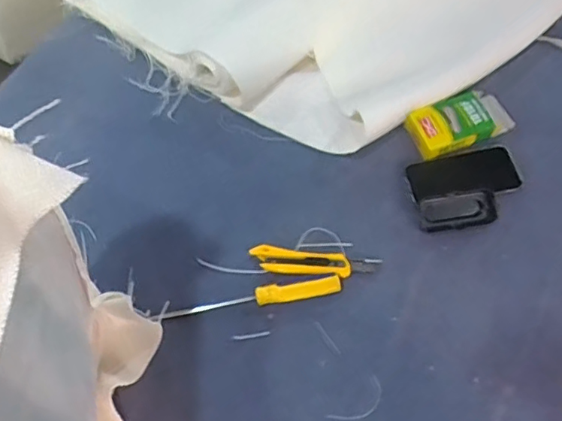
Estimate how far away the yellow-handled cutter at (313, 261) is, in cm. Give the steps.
Opposite edges: (250, 255), (374, 270)
Actual span across the view ≈ 17.5 cm
Span in pixels = √((374 - 250)² + (270 - 255)²) = 125 px
Focal length ≈ 550 px
Distance from the camera = focal length × actual span / span in pixels = 550 × 17.5 / 125 = 77.0 cm
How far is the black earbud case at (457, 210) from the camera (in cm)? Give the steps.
Opposite edges: (419, 217), (495, 205)
Actual span across the view ≈ 11.0 cm
Span in pixels = √((495 - 419)² + (217 - 205)²) = 77 px
Distance from the camera = focal length × actual span / span in pixels = 550 × 11.0 / 77 = 78.6 cm
